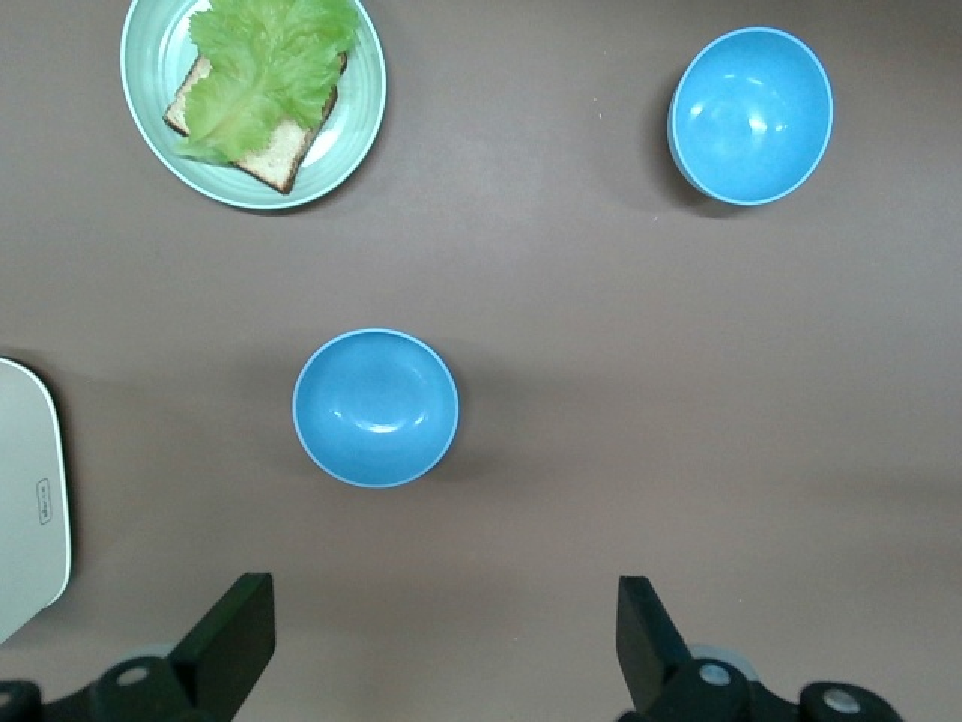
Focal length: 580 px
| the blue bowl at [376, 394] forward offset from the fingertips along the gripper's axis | 0.360 metres |
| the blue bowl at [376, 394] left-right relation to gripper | Left |
